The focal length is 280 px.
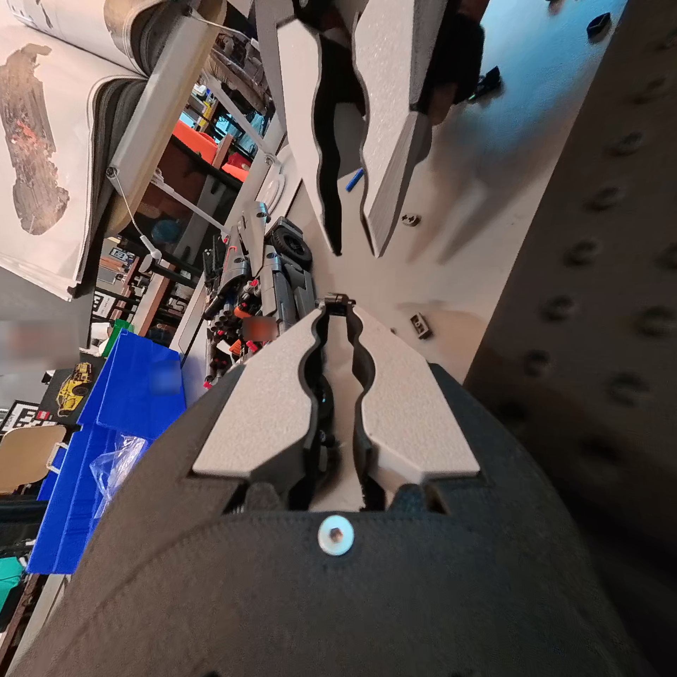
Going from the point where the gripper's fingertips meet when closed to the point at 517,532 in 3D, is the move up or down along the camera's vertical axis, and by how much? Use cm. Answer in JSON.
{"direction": "down", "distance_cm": 5.2}

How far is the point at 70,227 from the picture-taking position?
1.012ft

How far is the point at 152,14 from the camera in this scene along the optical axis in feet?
0.935

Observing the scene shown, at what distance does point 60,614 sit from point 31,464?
2.274m

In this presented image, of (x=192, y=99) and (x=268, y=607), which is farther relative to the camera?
(x=192, y=99)

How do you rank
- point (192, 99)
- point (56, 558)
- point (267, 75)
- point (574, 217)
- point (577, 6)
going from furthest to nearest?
point (192, 99)
point (56, 558)
point (577, 6)
point (267, 75)
point (574, 217)

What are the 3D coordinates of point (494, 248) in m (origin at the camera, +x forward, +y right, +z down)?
(0.151, 0.083, -0.048)

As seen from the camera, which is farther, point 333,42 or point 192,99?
point 192,99

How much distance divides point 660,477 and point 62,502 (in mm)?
614

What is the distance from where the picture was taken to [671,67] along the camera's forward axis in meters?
0.101

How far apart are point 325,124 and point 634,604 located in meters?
0.206

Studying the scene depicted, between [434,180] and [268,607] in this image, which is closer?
[268,607]

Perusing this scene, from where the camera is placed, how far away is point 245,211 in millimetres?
292

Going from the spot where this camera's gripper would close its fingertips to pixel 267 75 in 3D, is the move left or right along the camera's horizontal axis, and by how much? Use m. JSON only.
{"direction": "left", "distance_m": 0.036}

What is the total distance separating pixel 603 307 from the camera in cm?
9.3

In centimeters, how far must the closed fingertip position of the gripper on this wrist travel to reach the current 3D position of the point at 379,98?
9.2

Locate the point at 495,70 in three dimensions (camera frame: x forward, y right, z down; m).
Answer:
(0.184, 0.102, -0.174)

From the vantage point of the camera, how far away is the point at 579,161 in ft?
0.377

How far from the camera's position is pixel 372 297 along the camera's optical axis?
0.682 feet

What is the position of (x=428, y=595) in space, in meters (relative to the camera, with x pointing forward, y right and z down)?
(0.043, 0.014, 0.038)

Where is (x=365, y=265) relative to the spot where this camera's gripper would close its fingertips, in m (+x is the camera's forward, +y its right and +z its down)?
(0.075, 0.021, -0.043)

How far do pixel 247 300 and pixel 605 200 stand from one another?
22.6 cm

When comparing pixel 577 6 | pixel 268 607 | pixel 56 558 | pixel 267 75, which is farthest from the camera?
pixel 56 558

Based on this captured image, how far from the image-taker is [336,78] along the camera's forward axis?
136 millimetres

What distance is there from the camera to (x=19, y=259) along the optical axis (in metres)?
0.321

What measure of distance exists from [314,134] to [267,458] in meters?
0.148

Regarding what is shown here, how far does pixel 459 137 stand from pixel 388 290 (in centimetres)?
11.7
